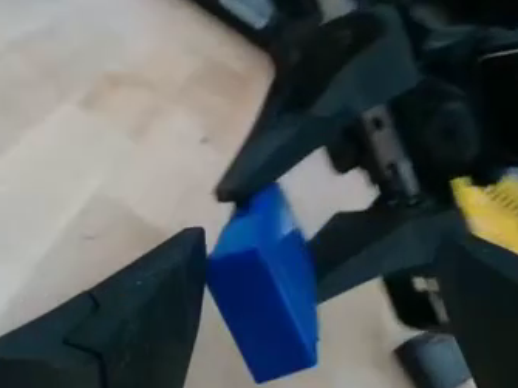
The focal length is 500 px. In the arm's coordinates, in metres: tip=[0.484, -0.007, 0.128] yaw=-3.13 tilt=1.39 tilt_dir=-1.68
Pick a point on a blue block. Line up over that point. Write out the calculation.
Blue block: pixel (259, 269)
Spot straight below the gripper: (291, 271)
Gap right in the picture: about -0.010 m
Gap up in the picture: about -0.007 m
Picture right, in the arm's axes = (cos(yaw), sin(yaw)) = (cos(-3.13), sin(-3.13)) = (-1.000, -0.012)
Picture up, in the arm's axes = (-sin(yaw), cos(yaw)) = (0.012, -1.000)
Move = gap right * picture right + gap up * picture up = -0.010 * (-1.000, -0.012) + (-0.007) * (0.012, -1.000) = (0.010, 0.007) m
New position = tip + move = (0.484, -0.007) + (0.010, 0.007) = (0.494, 0.000) m
Distance to move = sqrt(0.010^2 + 0.007^2) = 0.012 m
Lined up before moving (within 0.02 m)? 0.012 < 0.02, so yes
